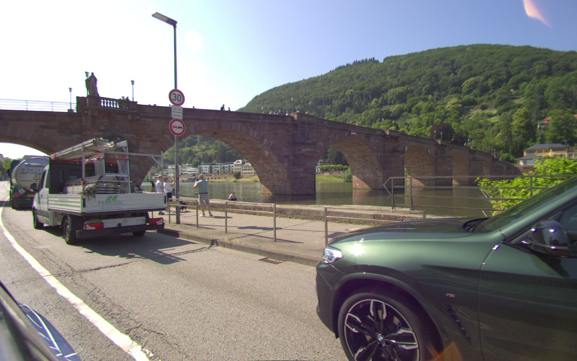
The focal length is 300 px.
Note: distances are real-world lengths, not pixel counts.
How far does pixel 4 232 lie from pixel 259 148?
3618 centimetres

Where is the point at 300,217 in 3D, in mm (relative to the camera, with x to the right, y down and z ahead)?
(574, 1304, 10711)

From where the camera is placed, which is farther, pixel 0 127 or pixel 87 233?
pixel 0 127

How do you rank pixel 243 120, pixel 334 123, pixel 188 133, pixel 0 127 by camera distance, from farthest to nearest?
pixel 334 123, pixel 243 120, pixel 188 133, pixel 0 127

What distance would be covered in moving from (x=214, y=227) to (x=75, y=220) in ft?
12.3

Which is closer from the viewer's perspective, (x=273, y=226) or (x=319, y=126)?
(x=273, y=226)

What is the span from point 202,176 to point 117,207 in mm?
5330

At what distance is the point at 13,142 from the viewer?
27.9 m

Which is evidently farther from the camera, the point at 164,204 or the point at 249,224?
the point at 249,224

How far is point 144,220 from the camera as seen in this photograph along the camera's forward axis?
7934 millimetres

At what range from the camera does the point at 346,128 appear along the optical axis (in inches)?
2237

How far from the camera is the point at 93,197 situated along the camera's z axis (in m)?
6.70

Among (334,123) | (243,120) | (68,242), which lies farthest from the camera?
(334,123)

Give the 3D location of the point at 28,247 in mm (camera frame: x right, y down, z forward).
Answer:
(-6491, 1672, 7610)

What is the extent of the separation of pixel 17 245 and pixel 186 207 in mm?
4404

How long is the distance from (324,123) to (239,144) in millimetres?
15755

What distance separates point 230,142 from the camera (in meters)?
46.9

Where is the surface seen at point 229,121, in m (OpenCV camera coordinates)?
(-7.28, -7.48, 39.71)

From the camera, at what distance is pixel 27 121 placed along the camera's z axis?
26.9 meters

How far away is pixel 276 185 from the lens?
49906 mm

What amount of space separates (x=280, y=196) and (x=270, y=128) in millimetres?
11324

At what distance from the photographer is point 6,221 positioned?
46.1ft

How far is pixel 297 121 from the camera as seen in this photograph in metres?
47.0
